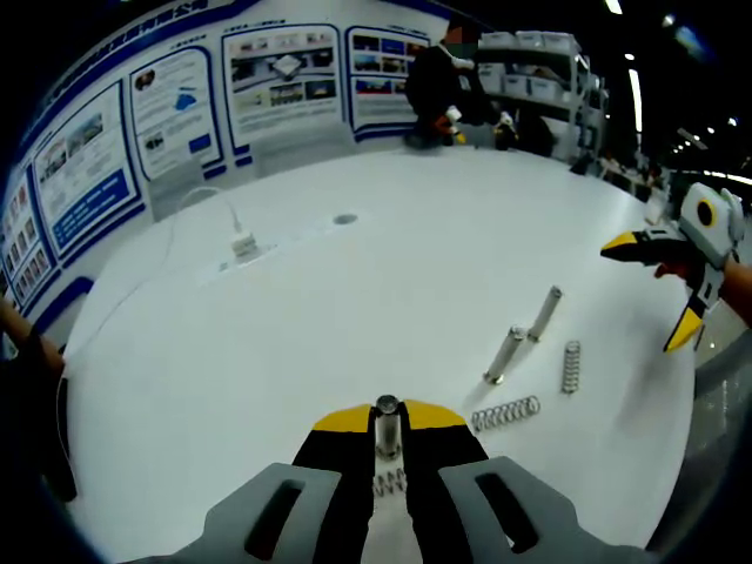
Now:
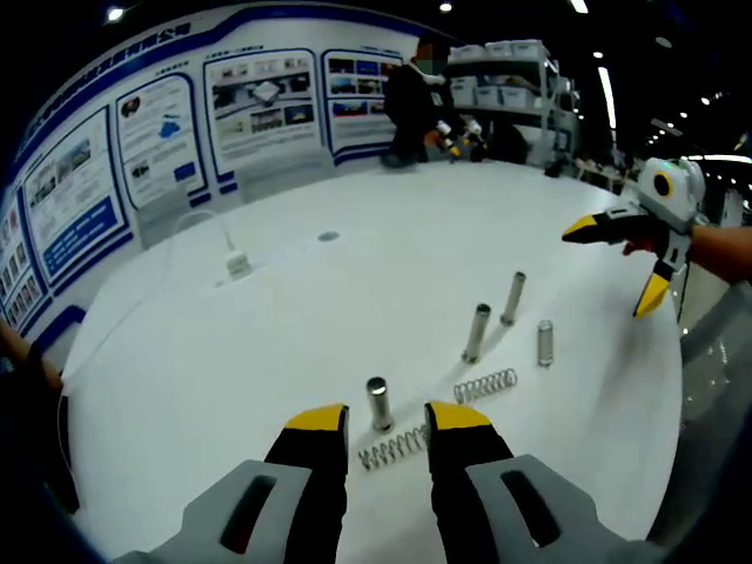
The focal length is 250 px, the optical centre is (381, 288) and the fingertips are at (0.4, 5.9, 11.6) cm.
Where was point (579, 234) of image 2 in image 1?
[618, 251]
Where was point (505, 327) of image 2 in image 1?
[531, 345]
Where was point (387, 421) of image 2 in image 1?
[392, 447]
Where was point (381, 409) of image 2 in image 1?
[388, 434]
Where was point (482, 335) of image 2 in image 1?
[510, 357]
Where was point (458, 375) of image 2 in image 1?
[478, 398]
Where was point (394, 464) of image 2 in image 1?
[399, 494]
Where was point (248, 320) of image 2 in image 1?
[251, 311]
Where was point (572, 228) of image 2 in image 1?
[611, 244]
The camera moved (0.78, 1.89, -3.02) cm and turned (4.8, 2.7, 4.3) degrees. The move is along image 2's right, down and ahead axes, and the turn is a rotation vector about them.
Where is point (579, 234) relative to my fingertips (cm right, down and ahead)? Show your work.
Same point in image 1: (618, 251)
Lens distortion: too large to triangulate
Depth ≈ 20.4 cm
Right of the camera ≈ 21.6 cm
Down from the camera ≈ -5.9 cm
Offset = (right, down, depth) − fingertips = (21.6, -5.9, 20.4) − (0.4, 5.9, 11.6) = (21.2, -11.8, 8.8) cm
Would closing now pinch that exact spot? no
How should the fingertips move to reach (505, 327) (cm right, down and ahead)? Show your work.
Same point in image 1: (531, 345)
Lens distortion: too large to triangulate
Depth ≈ 23.0 cm
Right of the camera ≈ 12.6 cm
Down from the camera ≈ 4.0 cm
Offset = (right, down, depth) − fingertips = (12.6, 4.0, 23.0) − (0.4, 5.9, 11.6) = (12.2, -1.9, 11.4) cm
Would closing now pinch that exact spot? no
